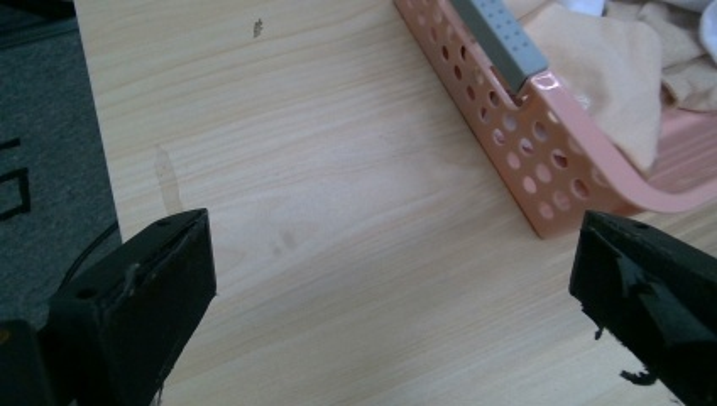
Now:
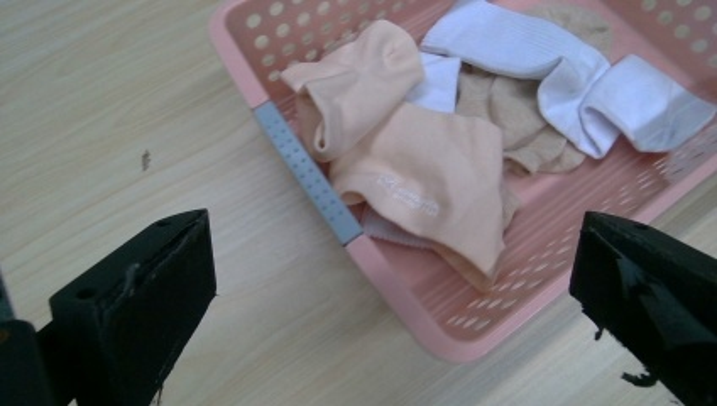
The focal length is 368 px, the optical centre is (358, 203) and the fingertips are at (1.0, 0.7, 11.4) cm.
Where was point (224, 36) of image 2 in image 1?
out of view
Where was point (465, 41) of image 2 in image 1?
out of view
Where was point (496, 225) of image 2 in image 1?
[654, 128]
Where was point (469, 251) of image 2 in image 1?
[628, 143]
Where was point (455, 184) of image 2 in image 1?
[612, 79]
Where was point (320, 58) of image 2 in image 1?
out of view
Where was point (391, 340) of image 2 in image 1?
[503, 245]
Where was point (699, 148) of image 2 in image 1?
out of view
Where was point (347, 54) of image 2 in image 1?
out of view
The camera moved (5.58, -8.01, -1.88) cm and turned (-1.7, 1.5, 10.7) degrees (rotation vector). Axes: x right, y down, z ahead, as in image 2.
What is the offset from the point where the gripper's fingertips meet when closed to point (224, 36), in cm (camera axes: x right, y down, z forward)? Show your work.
Match in image 1: out of view, so can't triangulate
Estimated depth ≈ 18.8 cm
Right of the camera = (x - centre x) · depth / focal length = (224 - 358) · 18.8 / 368 = -6.8 cm
Down from the camera = (y - centre y) · depth / focal length = (36 - 203) · 18.8 / 368 = -8.5 cm
From the fingertips = (right, down, depth) - fingertips = (-6.8, -8.5, 18.8) - (1.0, 0.7, 11.4) = (-7.8, -9.2, 7.4) cm
Would closing now pinch that exact spot? no
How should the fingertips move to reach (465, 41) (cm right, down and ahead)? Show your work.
Match in image 1: out of view, so can't triangulate
Estimated depth ≈ 26.2 cm
Right of the camera = (x - centre x) · depth / focal length = (465 - 358) · 26.2 / 368 = 7.6 cm
Down from the camera = (y - centre y) · depth / focal length = (41 - 203) · 26.2 / 368 = -11.5 cm
From the fingertips = (right, down, depth) - fingertips = (7.6, -11.5, 26.2) - (1.0, 0.7, 11.4) = (6.6, -12.2, 14.8) cm
Would closing now pinch that exact spot? no
